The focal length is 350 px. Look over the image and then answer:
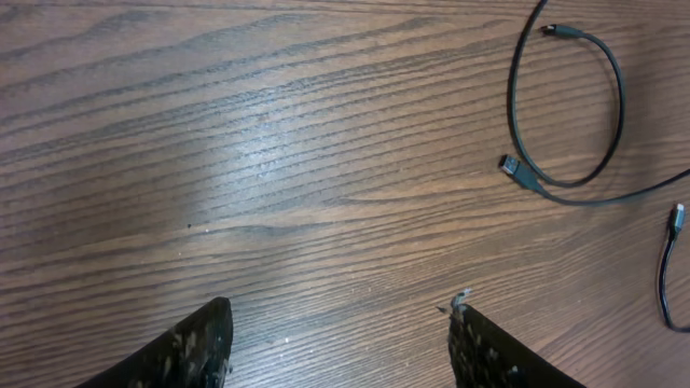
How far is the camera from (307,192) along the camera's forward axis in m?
0.23

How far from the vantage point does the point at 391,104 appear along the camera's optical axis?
247mm

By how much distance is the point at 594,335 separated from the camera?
1.144 ft

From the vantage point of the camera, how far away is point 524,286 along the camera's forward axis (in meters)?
0.31

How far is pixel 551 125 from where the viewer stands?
30.9cm

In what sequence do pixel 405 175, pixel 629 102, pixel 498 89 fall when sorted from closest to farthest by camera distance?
1. pixel 405 175
2. pixel 498 89
3. pixel 629 102

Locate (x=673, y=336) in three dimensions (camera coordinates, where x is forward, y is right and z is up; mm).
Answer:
(403, 379, -164)

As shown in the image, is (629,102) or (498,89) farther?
(629,102)

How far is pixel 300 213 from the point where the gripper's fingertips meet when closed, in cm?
13.5

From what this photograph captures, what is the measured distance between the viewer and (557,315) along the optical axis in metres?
0.33

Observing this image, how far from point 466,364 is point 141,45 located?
21.1cm

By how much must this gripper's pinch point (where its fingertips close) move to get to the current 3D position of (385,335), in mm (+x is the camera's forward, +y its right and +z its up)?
(160, 30, -69)

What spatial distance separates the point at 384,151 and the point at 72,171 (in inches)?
7.15

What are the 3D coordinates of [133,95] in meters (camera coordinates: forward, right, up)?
(0.187, -0.115, 0.054)

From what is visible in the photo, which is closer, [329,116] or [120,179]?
[120,179]

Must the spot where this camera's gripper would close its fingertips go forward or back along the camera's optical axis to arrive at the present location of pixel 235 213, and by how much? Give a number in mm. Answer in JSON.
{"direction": "forward", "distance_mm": 115}

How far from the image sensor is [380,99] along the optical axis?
0.24 meters

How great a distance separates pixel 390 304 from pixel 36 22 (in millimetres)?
261

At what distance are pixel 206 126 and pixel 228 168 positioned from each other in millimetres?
27

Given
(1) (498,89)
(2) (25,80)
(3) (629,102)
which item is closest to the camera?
(2) (25,80)

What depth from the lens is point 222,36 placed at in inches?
7.96

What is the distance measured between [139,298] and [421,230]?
0.19m

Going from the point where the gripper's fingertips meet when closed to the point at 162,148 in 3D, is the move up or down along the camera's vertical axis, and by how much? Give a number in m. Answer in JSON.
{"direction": "up", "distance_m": 0.060}

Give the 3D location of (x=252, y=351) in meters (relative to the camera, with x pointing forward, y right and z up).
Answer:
(0.219, -0.059, -0.098)

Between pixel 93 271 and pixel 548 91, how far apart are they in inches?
14.15

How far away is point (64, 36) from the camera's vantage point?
0.571 feet
